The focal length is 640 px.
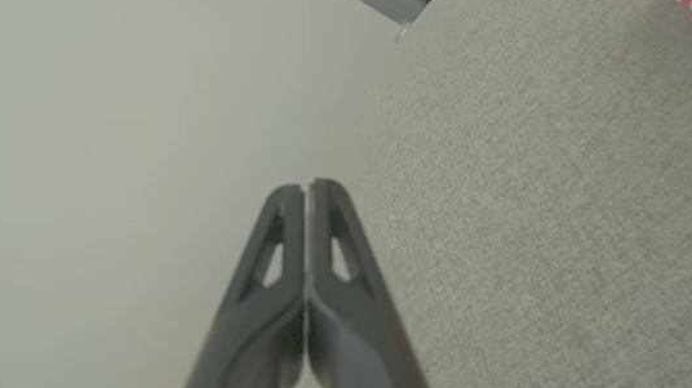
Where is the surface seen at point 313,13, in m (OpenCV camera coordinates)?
(-0.040, -0.208, 0.711)

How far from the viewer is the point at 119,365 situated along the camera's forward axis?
1.009 m

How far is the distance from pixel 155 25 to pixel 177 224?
0.945ft

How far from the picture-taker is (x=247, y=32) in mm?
715

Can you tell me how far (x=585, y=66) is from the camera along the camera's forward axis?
0.256 metres

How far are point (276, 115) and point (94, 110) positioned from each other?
22.2 centimetres

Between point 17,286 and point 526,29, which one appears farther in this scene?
point 17,286

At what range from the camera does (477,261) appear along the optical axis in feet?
0.856

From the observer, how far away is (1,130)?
750 millimetres

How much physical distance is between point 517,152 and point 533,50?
53 millimetres

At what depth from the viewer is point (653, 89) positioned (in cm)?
22.3

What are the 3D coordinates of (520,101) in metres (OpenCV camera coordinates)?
(0.075, -0.041, 0.281)

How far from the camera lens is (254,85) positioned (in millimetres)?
754

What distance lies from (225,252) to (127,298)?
6.78 inches

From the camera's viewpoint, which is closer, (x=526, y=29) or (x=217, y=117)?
(x=526, y=29)

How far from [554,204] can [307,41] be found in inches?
21.18

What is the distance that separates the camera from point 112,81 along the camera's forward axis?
0.730m

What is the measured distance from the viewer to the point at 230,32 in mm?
712

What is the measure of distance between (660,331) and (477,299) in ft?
0.243

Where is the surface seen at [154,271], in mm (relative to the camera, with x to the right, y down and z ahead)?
(-278, 110, 906)
